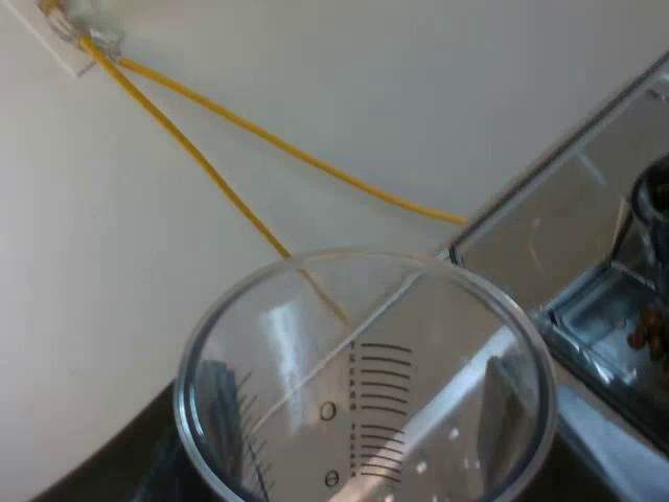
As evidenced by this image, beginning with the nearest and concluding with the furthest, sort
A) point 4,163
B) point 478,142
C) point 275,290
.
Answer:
point 275,290
point 4,163
point 478,142

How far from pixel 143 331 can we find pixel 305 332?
0.886 metres

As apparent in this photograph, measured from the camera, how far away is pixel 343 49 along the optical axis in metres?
0.902

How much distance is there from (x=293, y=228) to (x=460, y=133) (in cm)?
30.9

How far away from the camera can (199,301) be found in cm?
96.4

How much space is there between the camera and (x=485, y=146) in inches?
41.04

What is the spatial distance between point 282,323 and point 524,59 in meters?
0.999

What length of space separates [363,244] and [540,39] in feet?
1.394

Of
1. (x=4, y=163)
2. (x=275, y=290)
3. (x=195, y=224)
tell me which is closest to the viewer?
(x=275, y=290)

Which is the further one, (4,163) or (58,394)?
(58,394)

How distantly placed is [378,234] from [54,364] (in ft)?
1.728

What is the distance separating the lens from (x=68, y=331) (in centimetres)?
90.3

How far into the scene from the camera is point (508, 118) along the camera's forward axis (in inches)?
40.81

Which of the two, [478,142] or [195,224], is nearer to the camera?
[195,224]

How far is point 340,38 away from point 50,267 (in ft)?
1.657

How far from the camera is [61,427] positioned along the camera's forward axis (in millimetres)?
958

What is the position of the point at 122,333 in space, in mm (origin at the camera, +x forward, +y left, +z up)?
(937, 323, -97)

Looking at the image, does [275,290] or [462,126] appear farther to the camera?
[462,126]

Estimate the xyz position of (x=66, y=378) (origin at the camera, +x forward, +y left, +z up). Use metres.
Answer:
(0.930, 0.402, -0.162)

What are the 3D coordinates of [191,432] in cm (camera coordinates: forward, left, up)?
(8.9, 2.1, -2.3)

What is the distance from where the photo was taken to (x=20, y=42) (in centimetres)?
73.6

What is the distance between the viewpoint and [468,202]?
107.3 cm

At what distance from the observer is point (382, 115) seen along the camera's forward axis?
962 mm
